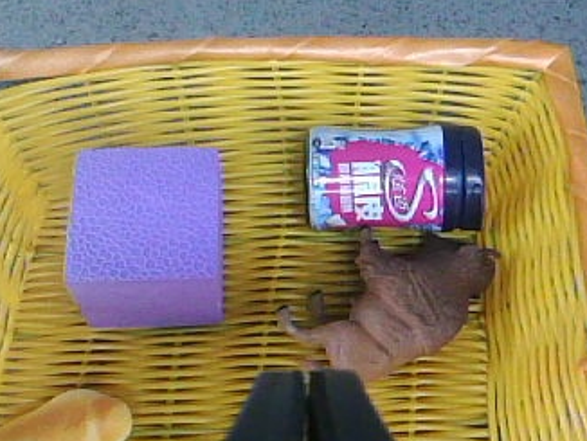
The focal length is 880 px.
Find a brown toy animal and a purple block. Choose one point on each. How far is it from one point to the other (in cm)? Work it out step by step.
Brown toy animal: at (409, 312), depth ≈ 37.0 cm
Purple block: at (144, 227), depth ≈ 35.8 cm
Gap across the image ≈ 11.4 cm
Depth gap = 37.0 - 35.8 = 1.2 cm
Total distance = √(gap across the image² + depth gap²) = √(11.4² + 1.2²) = 11.5 cm
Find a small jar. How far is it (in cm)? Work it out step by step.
Location: (416, 177)
Edge pixels: (308, 177), (483, 177)
Span in pixels = 483 - 308 = 175 px
True span ≈ 7.6 cm
Distance from the camera = focal length × true span / span in pixels = 880 × 7.6 / 175 = 38.2 cm
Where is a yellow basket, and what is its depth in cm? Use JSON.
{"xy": [521, 420], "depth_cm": 35.7}
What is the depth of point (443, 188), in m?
0.387
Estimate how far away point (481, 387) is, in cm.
38.1
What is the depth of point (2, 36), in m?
0.503
